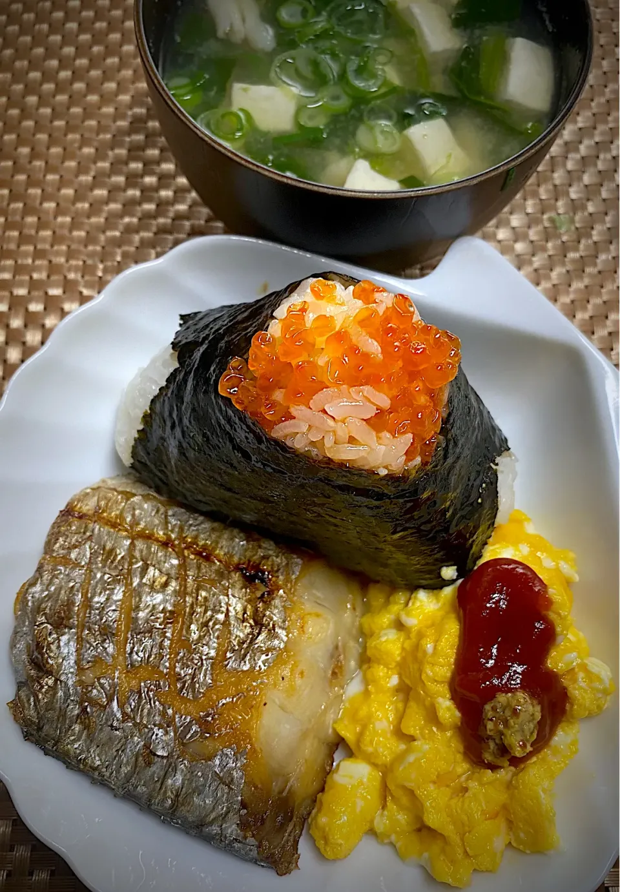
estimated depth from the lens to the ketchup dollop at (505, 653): 9.0 in.
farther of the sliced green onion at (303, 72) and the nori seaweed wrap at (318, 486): The sliced green onion.
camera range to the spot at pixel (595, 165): 11.9 in.
